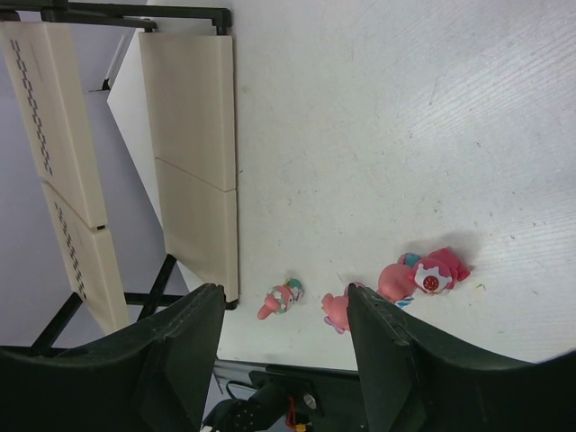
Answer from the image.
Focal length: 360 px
Q1. Which direction and how far sideways to align the fingertips with the beige board located at (39, 49), in centimetres?
A1. Roughly 26.4 centimeters left for the beige board located at (39, 49).

Q2. How far from the tips of my gripper is the pink figurine located at (436, 272), in centimetres?
A2. It's 22.3 centimeters.

Q3. How far off is the beige board located at (39, 49) from whoever took this picture, in centimetres?
A3. It's about 37.7 centimeters away.

